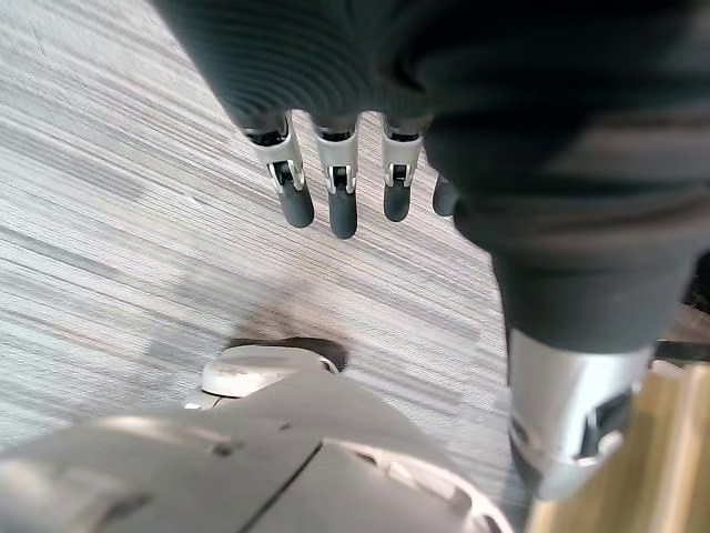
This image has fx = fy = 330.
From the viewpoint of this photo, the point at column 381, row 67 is 6.2cm away.
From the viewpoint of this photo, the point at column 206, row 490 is 7.8cm away.
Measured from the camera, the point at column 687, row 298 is 80.2cm away.
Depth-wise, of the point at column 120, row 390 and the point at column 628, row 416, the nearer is the point at column 628, row 416.
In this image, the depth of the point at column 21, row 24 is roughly 44.7cm.
